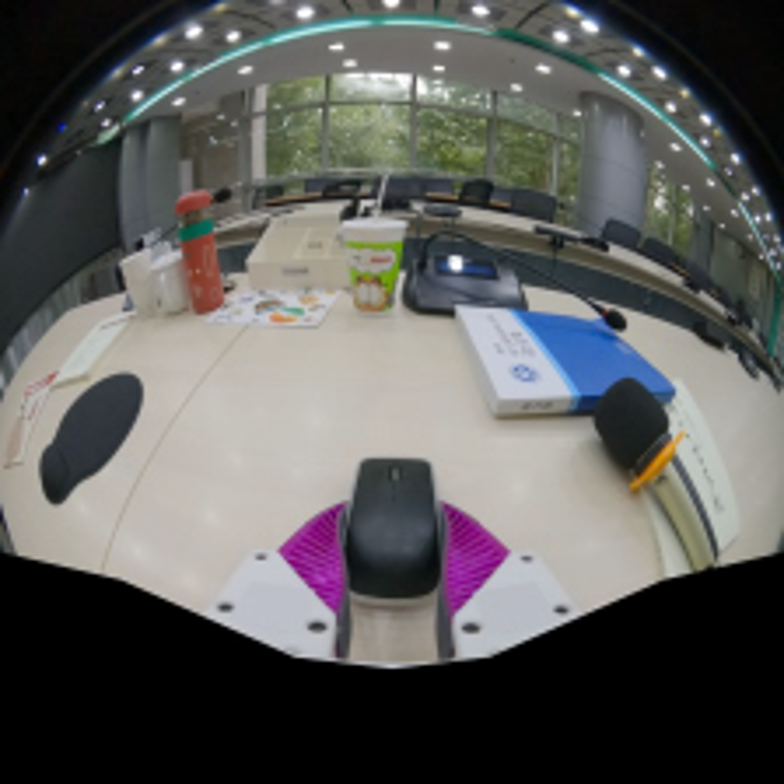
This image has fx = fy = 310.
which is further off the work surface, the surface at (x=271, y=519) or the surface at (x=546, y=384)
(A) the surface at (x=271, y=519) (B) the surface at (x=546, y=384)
(B)
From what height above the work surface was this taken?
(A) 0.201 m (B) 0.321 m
(A)
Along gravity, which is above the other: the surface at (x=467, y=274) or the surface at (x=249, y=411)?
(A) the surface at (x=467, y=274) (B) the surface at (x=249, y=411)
(A)
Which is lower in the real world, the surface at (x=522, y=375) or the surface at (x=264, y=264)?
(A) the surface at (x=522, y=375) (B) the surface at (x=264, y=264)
(A)
